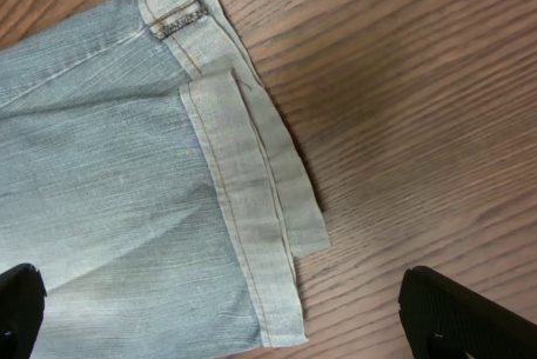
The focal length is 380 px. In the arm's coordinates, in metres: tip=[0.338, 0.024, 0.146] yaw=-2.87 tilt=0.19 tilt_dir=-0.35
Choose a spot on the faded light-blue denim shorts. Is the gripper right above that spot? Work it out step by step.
Faded light-blue denim shorts: pixel (92, 159)
Going straight down, the gripper lands at: (258, 128)
Offset right in the image ≈ -0.118 m
Offset up in the image ≈ -0.032 m
Image right, in the arm's axes = (cos(yaw), sin(yaw)) = (cos(-2.87), sin(-2.87)) = (-0.963, -0.268)
Image up, in the arm's axes = (-sin(yaw), cos(yaw)) = (0.268, -0.963)
Move = offset right × image right + offset up × image up = -0.118 × (-0.963, -0.268) + (-0.032) × (0.268, -0.963) = (0.105, 0.062) m
Target = tip + move = (0.338, 0.024) + (0.105, 0.062) = (0.443, 0.086) m
Length of the move = √(0.105² + 0.062²) = 0.122 m
Lined up (within 0.02 m)? 0.122 ≥ 0.02, so no
